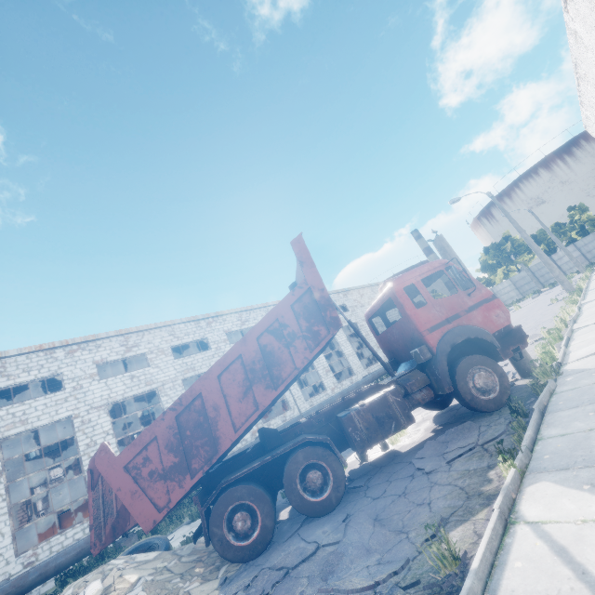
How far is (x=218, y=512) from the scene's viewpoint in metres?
5.75

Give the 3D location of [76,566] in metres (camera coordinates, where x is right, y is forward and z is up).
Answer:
(-8.91, 12.01, -10.86)

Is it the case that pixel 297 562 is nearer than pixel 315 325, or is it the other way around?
pixel 297 562

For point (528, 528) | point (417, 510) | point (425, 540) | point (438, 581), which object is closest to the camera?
point (438, 581)

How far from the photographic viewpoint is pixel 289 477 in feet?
19.7

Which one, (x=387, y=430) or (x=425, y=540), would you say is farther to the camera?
(x=387, y=430)

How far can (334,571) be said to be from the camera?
13.2 feet

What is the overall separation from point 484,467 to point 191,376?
19.5 metres

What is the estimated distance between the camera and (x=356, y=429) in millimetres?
6137

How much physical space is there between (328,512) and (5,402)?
27364 millimetres

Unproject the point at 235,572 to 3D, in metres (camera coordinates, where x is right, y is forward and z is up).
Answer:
(-1.15, 5.52, -5.10)

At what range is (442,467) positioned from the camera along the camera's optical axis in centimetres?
542

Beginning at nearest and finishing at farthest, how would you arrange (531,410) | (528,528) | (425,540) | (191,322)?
(528,528)
(425,540)
(531,410)
(191,322)

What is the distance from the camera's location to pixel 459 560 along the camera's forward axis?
121 inches

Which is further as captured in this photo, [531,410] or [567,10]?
[567,10]

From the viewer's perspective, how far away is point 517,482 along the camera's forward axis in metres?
3.83

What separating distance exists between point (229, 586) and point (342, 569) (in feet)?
8.00

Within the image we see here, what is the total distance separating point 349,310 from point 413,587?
107ft

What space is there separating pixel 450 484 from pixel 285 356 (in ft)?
12.2

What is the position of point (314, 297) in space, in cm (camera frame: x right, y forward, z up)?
(41, 716, 1)

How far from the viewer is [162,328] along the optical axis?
70.8 feet

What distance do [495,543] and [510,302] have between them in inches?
2138

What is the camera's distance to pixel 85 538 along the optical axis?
11.3m
